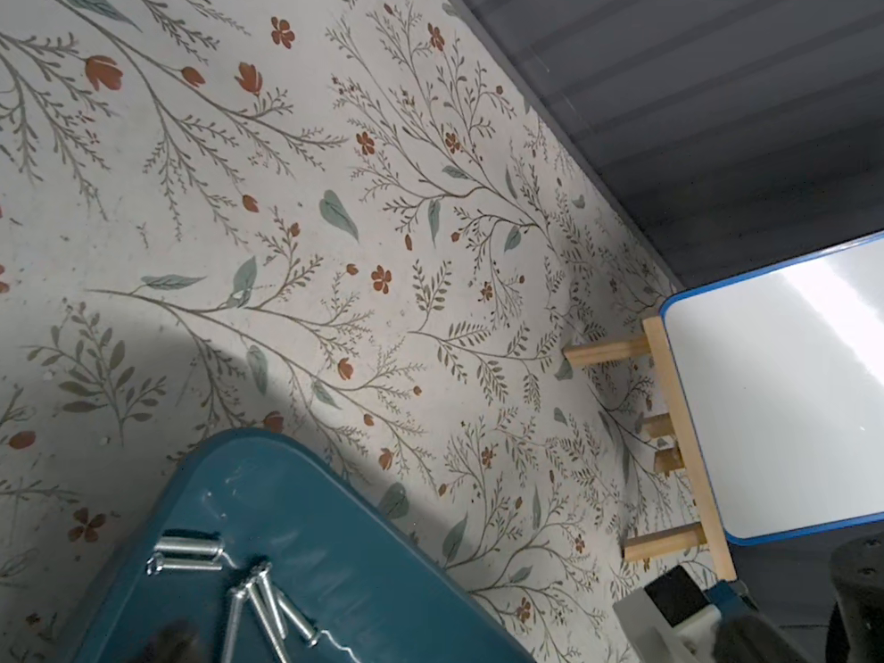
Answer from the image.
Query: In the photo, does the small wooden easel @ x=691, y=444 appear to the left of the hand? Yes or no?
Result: No
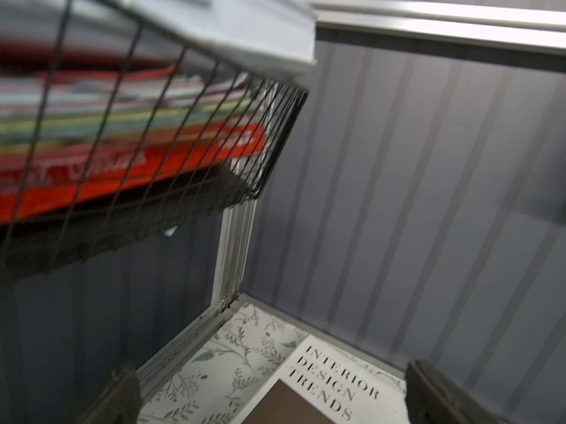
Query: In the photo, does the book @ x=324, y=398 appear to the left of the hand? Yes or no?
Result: No
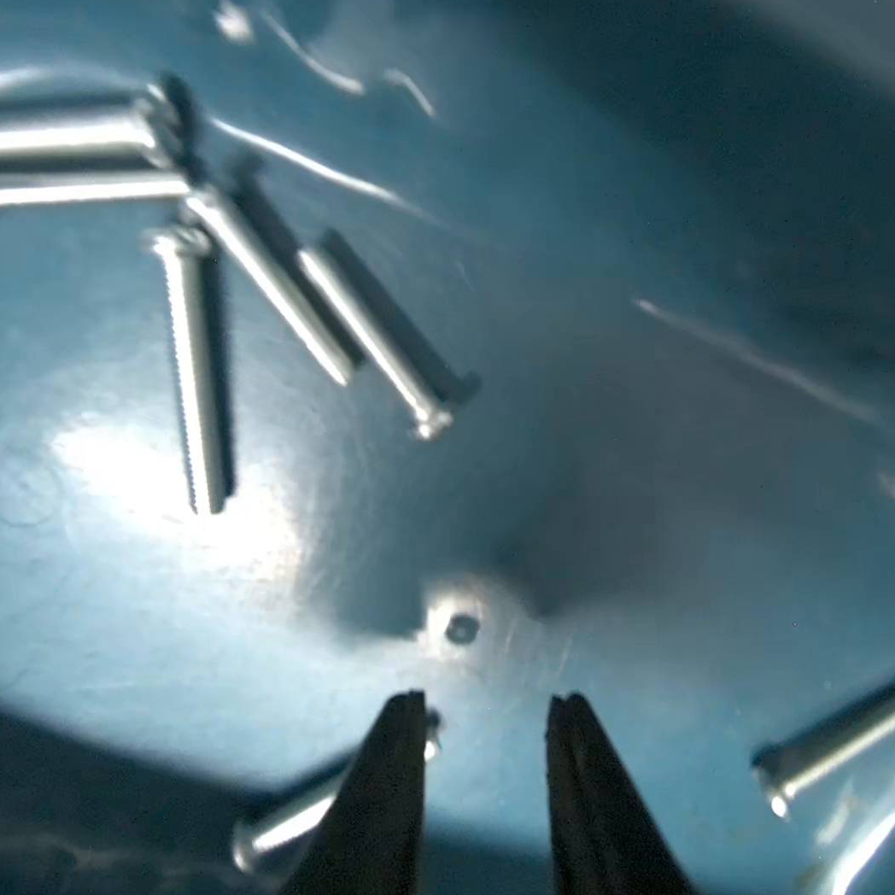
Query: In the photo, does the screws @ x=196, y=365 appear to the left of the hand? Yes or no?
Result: Yes
